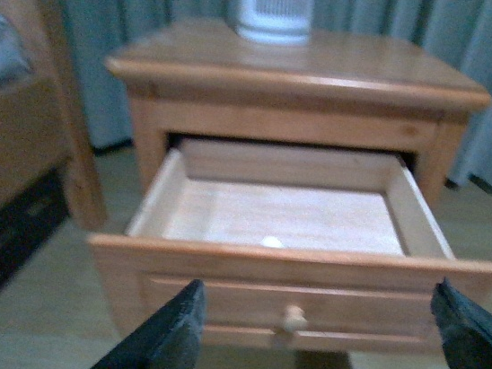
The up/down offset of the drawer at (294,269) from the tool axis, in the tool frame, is 113 mm down.
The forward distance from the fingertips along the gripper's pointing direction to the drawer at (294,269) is 156 mm.
